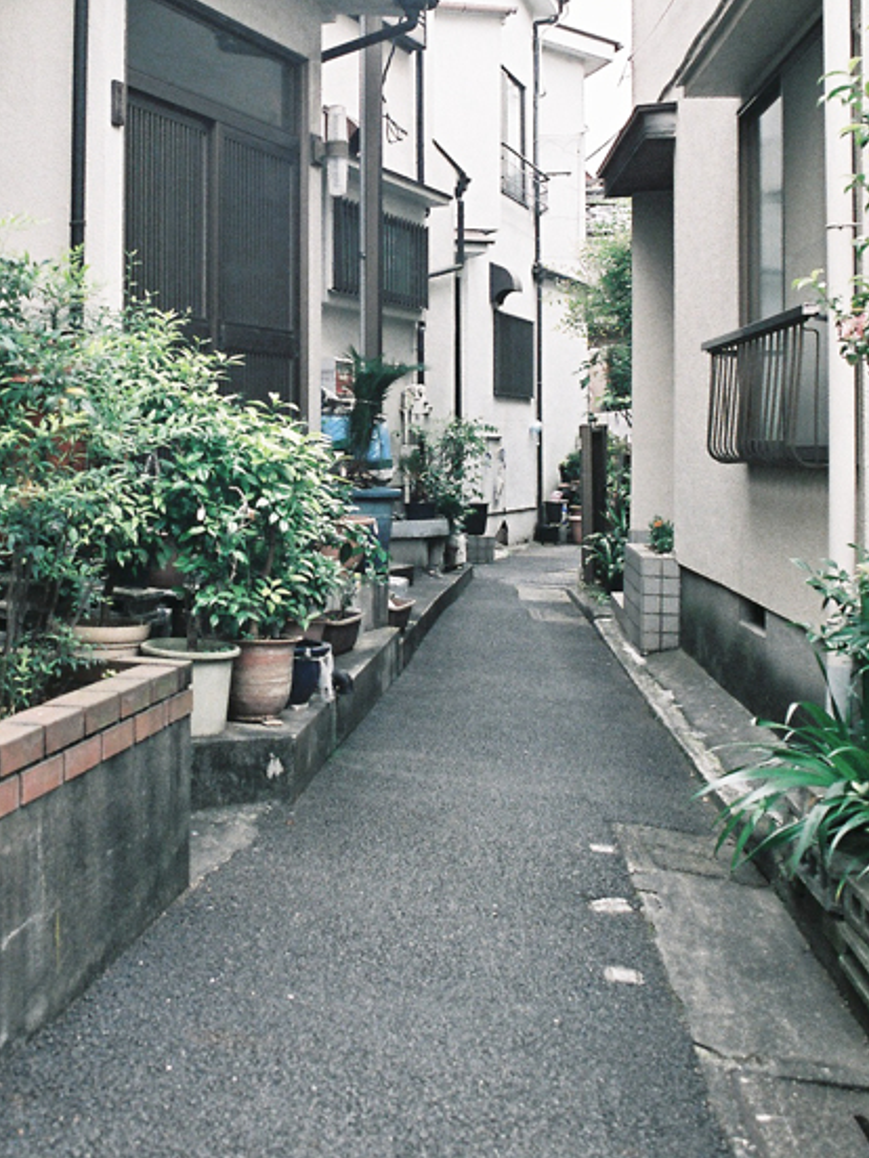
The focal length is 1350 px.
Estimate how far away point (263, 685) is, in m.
5.742
